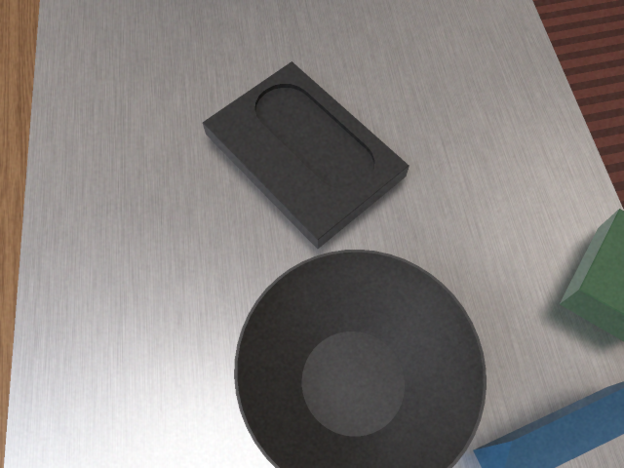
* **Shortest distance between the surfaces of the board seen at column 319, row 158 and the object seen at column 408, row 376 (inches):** 1.4
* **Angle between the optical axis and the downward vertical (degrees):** 25
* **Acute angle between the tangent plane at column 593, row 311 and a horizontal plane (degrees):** 90
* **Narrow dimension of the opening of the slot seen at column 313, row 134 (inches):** 1.6
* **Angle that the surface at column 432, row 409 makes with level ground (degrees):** 52
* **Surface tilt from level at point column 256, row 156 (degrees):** 0
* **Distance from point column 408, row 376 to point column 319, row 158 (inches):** 5.9
